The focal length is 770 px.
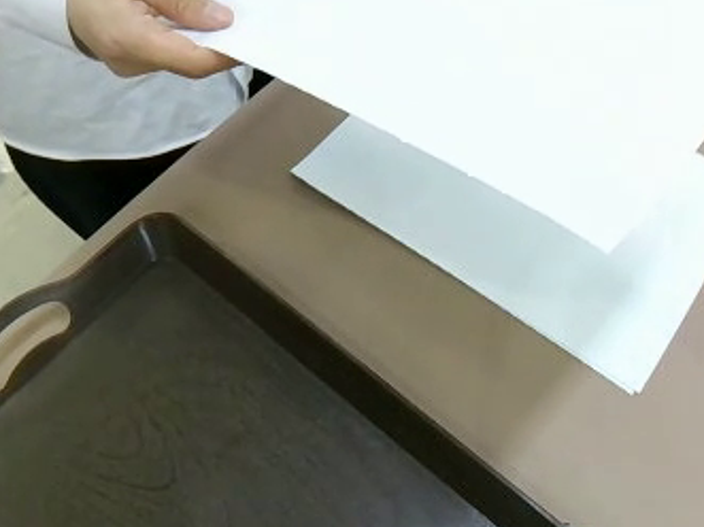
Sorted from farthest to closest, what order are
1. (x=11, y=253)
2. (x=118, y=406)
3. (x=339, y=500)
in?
(x=11, y=253) > (x=118, y=406) > (x=339, y=500)

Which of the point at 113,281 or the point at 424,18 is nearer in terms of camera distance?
the point at 424,18

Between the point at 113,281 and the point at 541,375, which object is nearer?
the point at 541,375

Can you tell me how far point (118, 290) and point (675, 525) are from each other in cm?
40.5

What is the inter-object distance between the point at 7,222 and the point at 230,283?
1287 millimetres

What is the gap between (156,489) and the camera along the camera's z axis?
453 millimetres

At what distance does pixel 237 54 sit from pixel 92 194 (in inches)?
17.96

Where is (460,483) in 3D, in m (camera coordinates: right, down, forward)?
(0.066, 0.129, 0.442)

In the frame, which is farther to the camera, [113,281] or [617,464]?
[113,281]

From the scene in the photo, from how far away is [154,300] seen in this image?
1.714 feet

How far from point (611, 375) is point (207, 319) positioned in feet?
0.89

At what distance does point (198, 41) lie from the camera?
410 mm

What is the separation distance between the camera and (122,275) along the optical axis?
530mm

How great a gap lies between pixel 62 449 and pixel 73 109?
341mm

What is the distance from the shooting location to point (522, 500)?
0.42m

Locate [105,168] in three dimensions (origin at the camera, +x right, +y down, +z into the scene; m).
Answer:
(-0.260, -0.103, 0.787)

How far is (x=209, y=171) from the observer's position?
0.59m

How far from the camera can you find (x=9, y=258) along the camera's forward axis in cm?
154.9

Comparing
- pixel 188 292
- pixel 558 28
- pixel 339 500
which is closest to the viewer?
pixel 558 28

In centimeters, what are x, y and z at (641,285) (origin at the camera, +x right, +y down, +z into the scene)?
(20.3, 1.3, 51.7)

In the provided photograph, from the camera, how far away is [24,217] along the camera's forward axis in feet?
5.27

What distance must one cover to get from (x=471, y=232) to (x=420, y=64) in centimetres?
17.5

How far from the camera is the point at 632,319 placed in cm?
50.5
